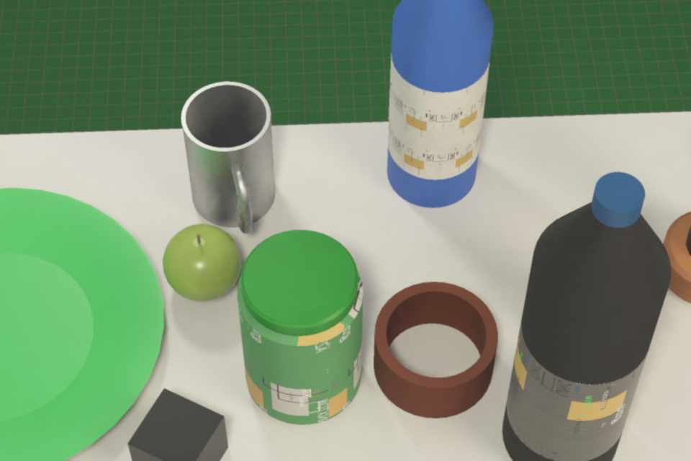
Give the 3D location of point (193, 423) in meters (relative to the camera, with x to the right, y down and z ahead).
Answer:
(-0.110, 0.140, 1.124)

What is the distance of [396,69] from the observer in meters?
1.185

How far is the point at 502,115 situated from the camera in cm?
214.6

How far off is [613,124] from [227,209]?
34.8 cm

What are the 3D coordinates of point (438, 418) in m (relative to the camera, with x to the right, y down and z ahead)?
(0.071, 0.143, 1.184)

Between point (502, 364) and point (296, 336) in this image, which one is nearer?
point (296, 336)

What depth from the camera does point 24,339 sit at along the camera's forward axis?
47.98 inches

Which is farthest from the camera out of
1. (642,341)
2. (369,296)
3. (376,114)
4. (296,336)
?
(376,114)

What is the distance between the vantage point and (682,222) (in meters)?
1.245

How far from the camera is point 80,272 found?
1.252 meters

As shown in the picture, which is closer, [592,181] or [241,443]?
[241,443]

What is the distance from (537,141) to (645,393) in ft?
0.839

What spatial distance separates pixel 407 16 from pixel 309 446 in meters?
0.331

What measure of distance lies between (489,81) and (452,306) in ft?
3.345

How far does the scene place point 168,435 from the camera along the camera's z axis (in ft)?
3.669

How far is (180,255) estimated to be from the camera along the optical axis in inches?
47.44

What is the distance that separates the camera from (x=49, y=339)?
1.219 m

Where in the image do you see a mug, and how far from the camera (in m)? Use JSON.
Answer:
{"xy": [229, 169], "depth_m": 1.220}
